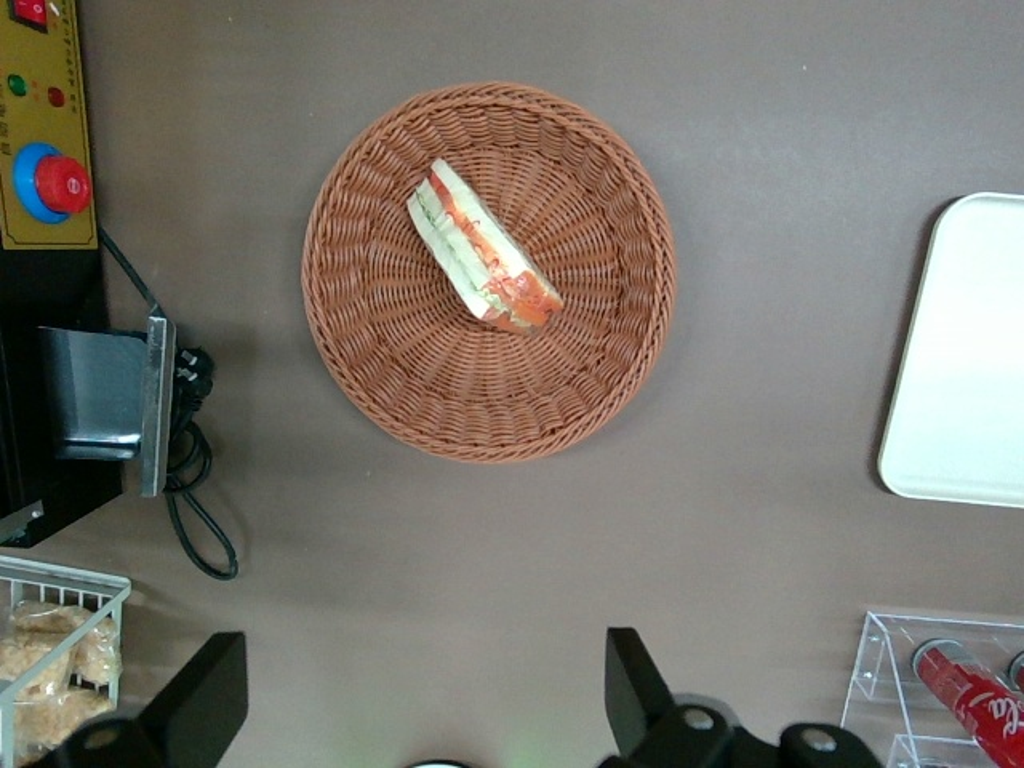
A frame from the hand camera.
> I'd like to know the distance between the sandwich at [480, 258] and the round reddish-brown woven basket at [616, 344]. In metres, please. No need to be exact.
0.15 metres
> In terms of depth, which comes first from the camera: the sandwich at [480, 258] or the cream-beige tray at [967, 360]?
the sandwich
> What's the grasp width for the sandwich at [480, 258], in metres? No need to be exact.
0.05 metres
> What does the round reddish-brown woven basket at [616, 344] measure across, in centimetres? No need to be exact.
29 centimetres
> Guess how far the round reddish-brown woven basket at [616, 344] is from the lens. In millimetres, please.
523 millimetres
